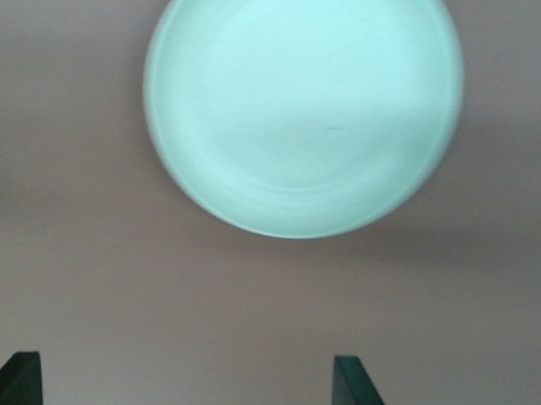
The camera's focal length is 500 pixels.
Q1. How far in front of the tool tip does the pale green plate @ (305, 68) sit along the tool axis, ignoring sideways offset? Use centimetres.
A1. 22.9 cm

Q2. Should the TCP slide left or right to align with the pale green plate?
A2. right

